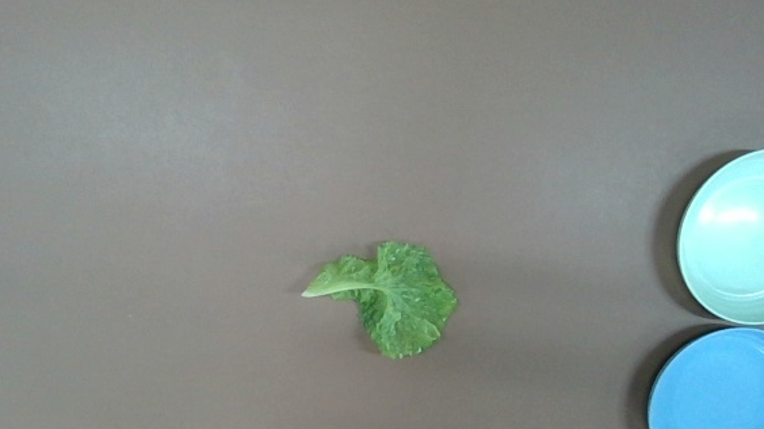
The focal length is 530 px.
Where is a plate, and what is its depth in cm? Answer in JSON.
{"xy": [726, 228], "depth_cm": 60.2}
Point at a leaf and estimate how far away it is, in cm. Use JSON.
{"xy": [404, 299], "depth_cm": 59.6}
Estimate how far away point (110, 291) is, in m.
0.603
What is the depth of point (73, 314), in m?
0.606
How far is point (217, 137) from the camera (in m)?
0.577
